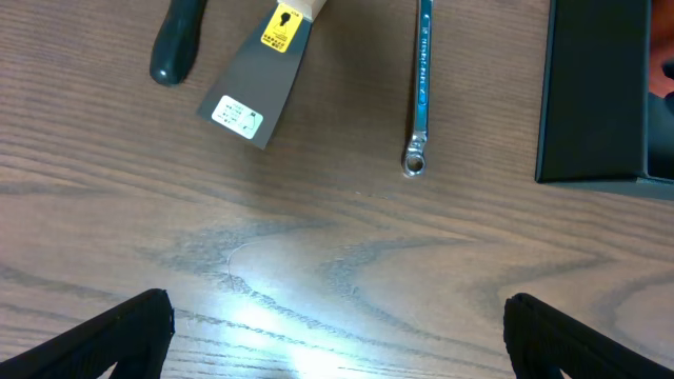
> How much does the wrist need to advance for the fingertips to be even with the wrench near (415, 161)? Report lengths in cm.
15.5 centimeters
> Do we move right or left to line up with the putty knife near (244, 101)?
left
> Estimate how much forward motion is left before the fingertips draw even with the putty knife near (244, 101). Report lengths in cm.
15.8 centimeters
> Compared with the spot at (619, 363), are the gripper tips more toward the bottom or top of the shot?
top
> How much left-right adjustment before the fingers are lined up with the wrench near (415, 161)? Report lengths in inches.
right: 2.1 inches
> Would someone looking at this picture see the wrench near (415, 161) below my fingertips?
no
